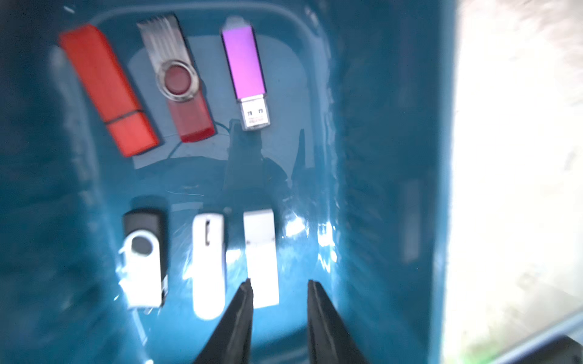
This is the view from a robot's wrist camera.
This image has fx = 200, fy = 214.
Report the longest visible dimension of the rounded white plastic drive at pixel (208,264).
6.0 cm
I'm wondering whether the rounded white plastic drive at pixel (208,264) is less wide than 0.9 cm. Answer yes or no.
No
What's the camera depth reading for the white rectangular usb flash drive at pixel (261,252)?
12.0 cm
